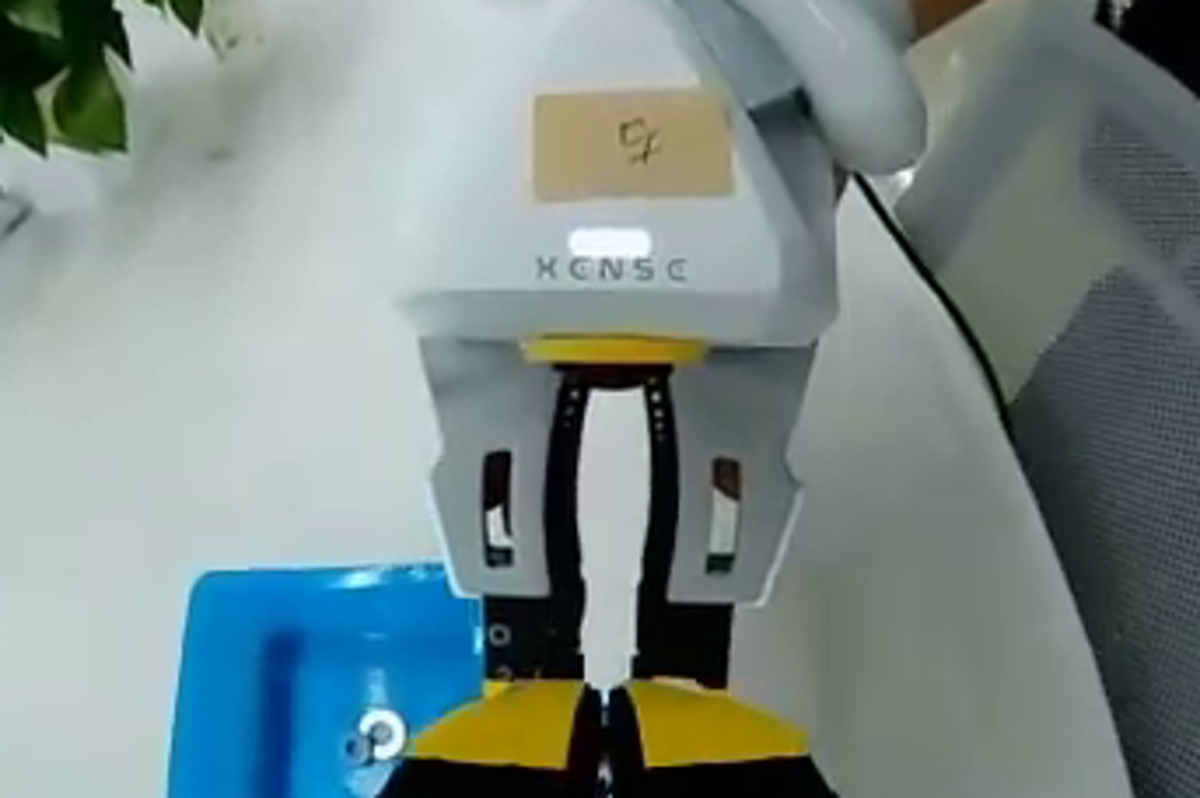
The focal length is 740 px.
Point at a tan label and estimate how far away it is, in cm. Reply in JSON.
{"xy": [610, 145], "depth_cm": 9.3}
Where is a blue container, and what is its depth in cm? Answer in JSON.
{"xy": [316, 670], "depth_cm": 27.0}
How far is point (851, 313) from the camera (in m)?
0.37
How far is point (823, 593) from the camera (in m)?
0.28
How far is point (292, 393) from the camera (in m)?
0.37
